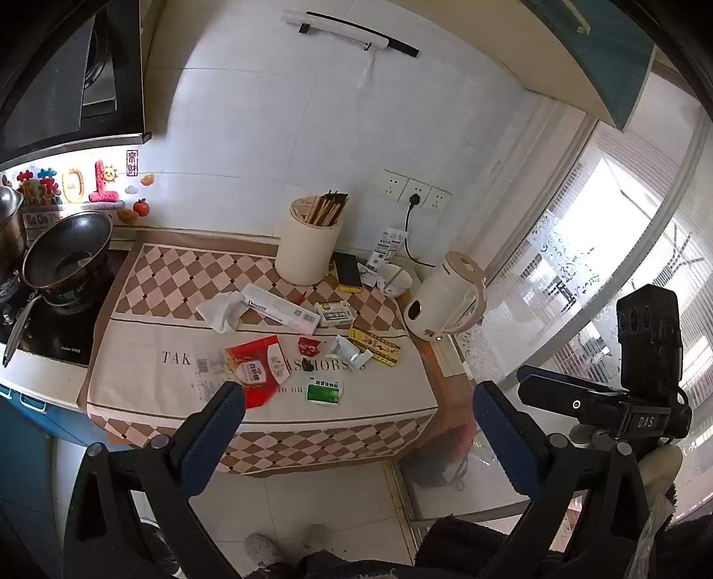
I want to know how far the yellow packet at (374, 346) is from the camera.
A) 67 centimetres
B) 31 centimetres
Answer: A
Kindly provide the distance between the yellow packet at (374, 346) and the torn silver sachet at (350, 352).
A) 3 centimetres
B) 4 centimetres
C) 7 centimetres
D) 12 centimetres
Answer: C
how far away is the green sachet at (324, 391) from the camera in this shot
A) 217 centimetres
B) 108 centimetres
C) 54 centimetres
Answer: C
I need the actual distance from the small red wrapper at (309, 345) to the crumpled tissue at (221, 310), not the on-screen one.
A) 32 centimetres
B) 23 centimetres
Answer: B
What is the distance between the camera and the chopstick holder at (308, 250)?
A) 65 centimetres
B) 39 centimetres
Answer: A
